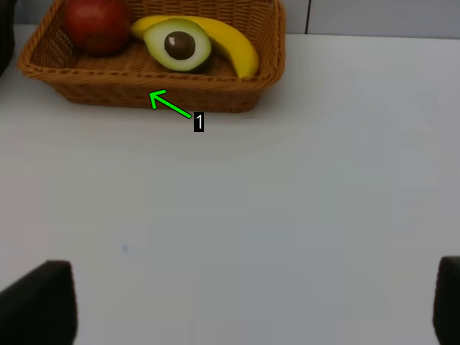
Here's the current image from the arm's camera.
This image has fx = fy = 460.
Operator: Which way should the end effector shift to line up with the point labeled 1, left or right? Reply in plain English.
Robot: The answer is left.
